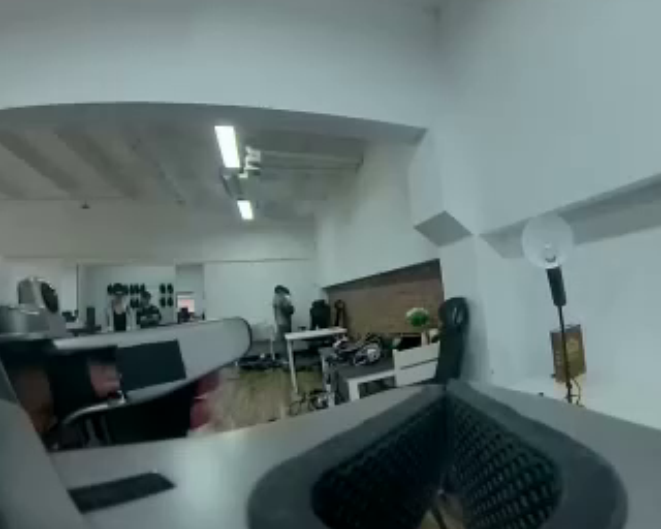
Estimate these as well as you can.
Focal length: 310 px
What is the depth separation between the lamp seen at (548, 257) and the spot at (240, 385), the farther of the two? Write numbers in words. Answer: Four hundred sixty-seven centimetres
So which is further, the spot at (426, 290) or the spot at (267, 350)? Answer: The spot at (267, 350)
Does the spot at (626, 246) fall at a range of less than 50 centimetres from the camera? Answer: No
Would you say the spot at (614, 294) is behind the spot at (637, 412), depth-wise, from the camera's view? Answer: Yes
What depth would a depth sensor at the camera report for the spot at (370, 127)? Write numbers in words. Answer: One hundred sixty-six centimetres
Estimate the real-world distance between the lamp seen at (548, 257) and the spot at (614, 294). Write numbers in words. Answer: Fifty centimetres
Distance between the spot at (370, 127) and the spot at (626, 246) please
Write numbers in words. Answer: One hundred forty-two centimetres
Using depth, how far is the spot at (637, 412) from the spot at (240, 385)? Write numbers in words. Answer: Five hundred fifty-four centimetres
